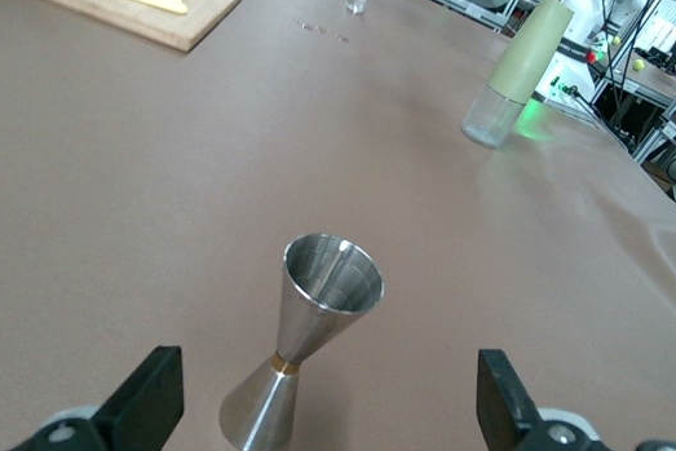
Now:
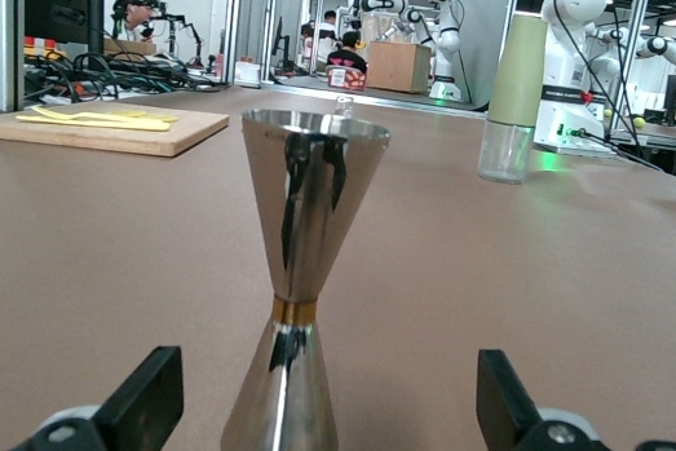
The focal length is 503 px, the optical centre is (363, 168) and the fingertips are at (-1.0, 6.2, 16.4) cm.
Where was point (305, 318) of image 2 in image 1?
[292, 371]
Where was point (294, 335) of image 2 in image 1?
[282, 379]
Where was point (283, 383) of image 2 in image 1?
[266, 405]
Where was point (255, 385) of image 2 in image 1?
[248, 396]
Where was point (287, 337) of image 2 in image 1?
[278, 378]
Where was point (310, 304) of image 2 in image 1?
[297, 365]
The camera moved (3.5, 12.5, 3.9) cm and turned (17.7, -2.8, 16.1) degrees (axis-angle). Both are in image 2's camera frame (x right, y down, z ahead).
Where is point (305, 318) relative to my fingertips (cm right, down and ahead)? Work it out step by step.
Same point in image 1: (292, 371)
Lens distortion: small
With the camera's turn undone = (292, 371) rotated by (-17.7, 2.8, -16.1) degrees = (401, 594)
Disparity in y = 594 - 318 = 276 px
Pixels from centre = 594 - 168 = 426 px
Depth = (focal length * move down - pixels from centre * move ahead) / disparity = (503 * 12.5 - 426 * 3.9) / 276 = (6287.5 - 1661.4) / 276 = 4626.1 / 276 = 16.8 cm
Right of the camera = (x - centre x) * depth / focal length = (305 - 363) * 16.8 / 503 = -1.9 cm
Down from the camera = (y - centre y) * depth / focal length = (318 - 168) * 16.8 / 503 = 5.0 cm
From the fingertips = (right, down, depth) - fingertips = (-1.9, 5.0, 16.8) - (-1.0, 6.2, 16.4) = (-0.9, -1.2, 0.4) cm
Would the fingertips close on that exact spot? maybe
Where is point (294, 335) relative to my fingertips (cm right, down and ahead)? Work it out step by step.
Same point in image 1: (282, 379)
Lens distortion: small
With the camera's turn undone = (282, 379) rotated by (-17.7, 2.8, -16.1) degrees = (392, 609)
Disparity in y = 609 - 335 = 274 px
Pixels from centre = 609 - 168 = 441 px
Depth = (focal length * move down - pixels from centre * move ahead) / disparity = (503 * 12.5 - 441 * 3.9) / 274 = (6287.5 - 1719.9) / 274 = 4567.6 / 274 = 16.7 cm
Right of the camera = (x - centre x) * depth / focal length = (294 - 363) * 16.7 / 503 = -2.3 cm
Down from the camera = (y - centre y) * depth / focal length = (335 - 168) * 16.7 / 503 = 5.5 cm
From the fingertips = (right, down, depth) - fingertips = (-2.3, 5.5, 16.7) - (-1.0, 6.2, 16.4) = (-1.3, -0.7, 0.3) cm
Would the fingertips close on that exact spot? yes
